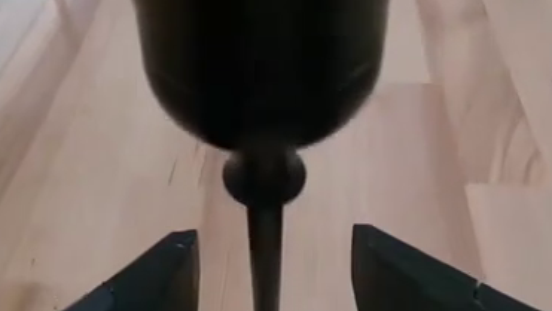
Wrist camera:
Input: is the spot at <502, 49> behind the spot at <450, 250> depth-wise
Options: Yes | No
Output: Yes
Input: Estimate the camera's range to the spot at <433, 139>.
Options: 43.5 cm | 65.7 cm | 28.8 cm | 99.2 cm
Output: 28.8 cm
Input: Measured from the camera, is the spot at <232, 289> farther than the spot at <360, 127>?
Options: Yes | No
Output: No
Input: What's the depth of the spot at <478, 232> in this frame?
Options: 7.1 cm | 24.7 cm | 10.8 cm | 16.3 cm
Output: 24.7 cm
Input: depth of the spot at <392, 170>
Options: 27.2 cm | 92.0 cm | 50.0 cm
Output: 27.2 cm
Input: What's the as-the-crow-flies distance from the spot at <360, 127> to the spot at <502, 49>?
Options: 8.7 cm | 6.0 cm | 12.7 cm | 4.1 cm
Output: 12.7 cm
